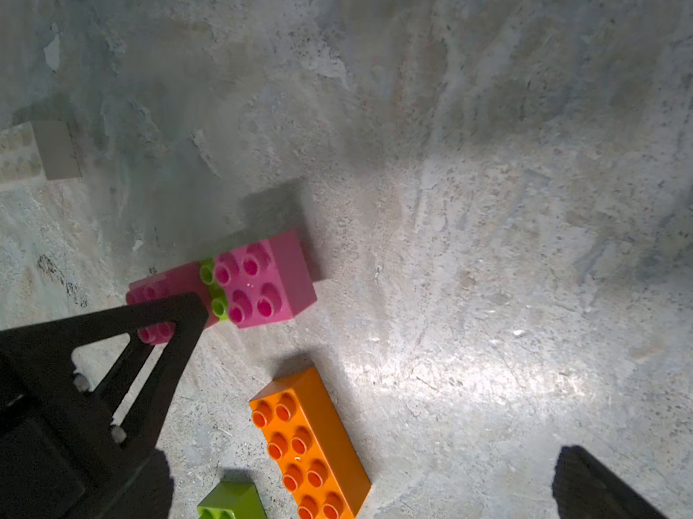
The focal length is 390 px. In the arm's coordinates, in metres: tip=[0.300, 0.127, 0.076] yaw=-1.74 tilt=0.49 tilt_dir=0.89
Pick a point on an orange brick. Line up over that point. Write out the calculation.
Orange brick: at (313, 452)
Where the gripper would land: (436, 338)
Offset right in the picture ≈ -0.051 m
Offset up in the picture ≈ -0.057 m
Picture right, in the arm's axes = (cos(yaw), sin(yaw)) = (cos(-1.74), sin(-1.74)) = (-0.168, -0.986)
Picture up, in the arm's axes = (-sin(yaw), cos(yaw)) = (0.986, -0.168)
Move = offset right × picture right + offset up × picture up = -0.051 × (-0.168, -0.986) + (-0.057) × (0.986, -0.168) = (-0.048, 0.060) m
Goal = tip + move = (0.300, 0.127) + (-0.048, 0.060) = (0.252, 0.187) m
Length of the move = √((-0.048)² + 0.060²) = 0.077 m
Lined up already (within 0.02 m)? 0.077 ≥ 0.02, so no
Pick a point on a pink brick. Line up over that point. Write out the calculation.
Pink brick: at (263, 277)
Where the gripper would land: (436, 338)
Offset right in the picture ≈ -0.068 m
Offset up in the picture ≈ 0.022 m
Picture right, in the arm's axes = (cos(yaw), sin(yaw)) = (cos(-1.74), sin(-1.74)) = (-0.168, -0.986)
Picture up, in the arm's axes = (-sin(yaw), cos(yaw)) = (0.986, -0.168)
Move = offset right × picture right + offset up × picture up = -0.068 × (-0.168, -0.986) + 0.022 × (0.986, -0.168) = (0.033, 0.063) m
Goal = tip + move = (0.300, 0.127) + (0.033, 0.063) = (0.333, 0.190) m
Length of the move = √(0.033² + 0.063²) = 0.071 m
Lined up already (within 0.02 m)? 0.071 ≥ 0.02, so no
